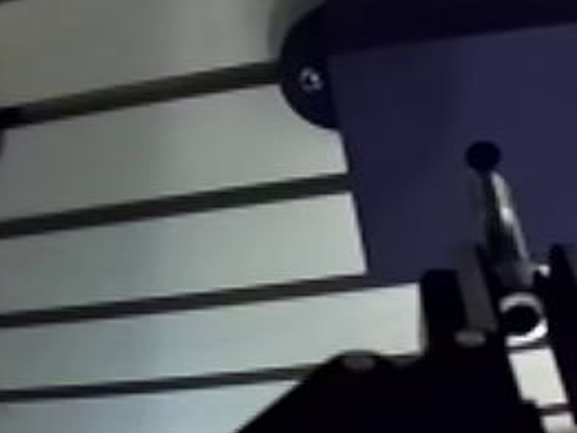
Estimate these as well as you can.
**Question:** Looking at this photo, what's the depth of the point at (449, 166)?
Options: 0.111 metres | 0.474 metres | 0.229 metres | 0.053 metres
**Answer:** 0.229 metres

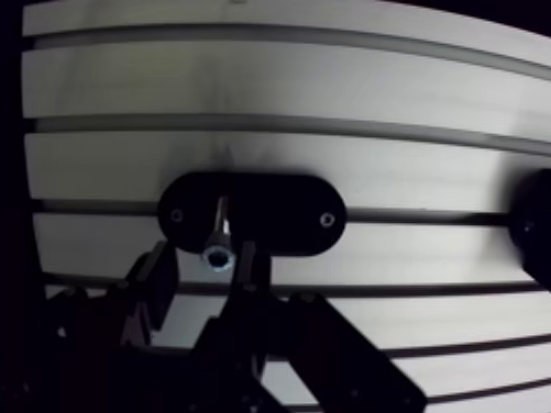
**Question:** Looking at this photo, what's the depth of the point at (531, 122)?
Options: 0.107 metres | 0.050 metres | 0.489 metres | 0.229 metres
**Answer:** 0.229 metres

